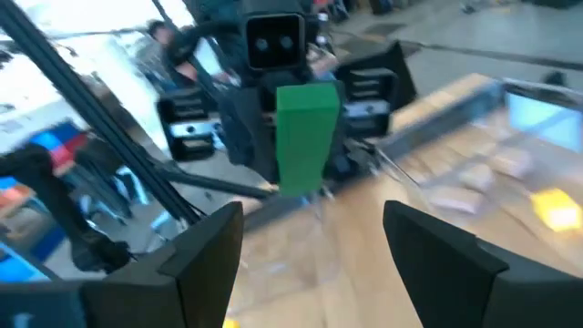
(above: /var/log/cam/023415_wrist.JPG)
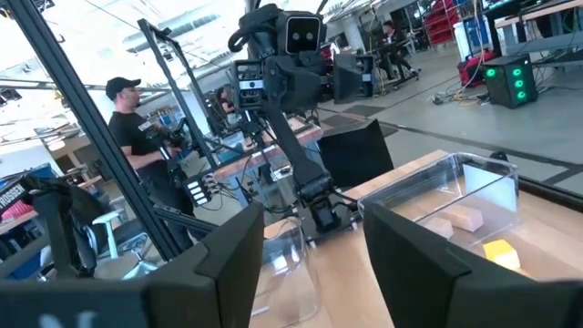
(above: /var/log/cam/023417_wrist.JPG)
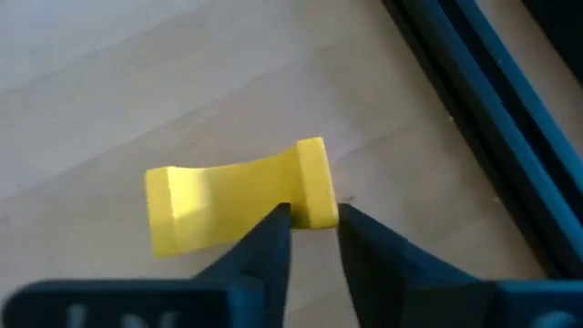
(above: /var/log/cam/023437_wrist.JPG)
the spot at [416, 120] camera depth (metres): 0.12
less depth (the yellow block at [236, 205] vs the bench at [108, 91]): yellow block
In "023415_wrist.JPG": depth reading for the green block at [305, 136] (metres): 0.17
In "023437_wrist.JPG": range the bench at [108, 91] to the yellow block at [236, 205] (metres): 0.09
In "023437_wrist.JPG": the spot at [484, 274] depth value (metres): 0.11
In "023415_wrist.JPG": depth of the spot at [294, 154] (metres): 0.18
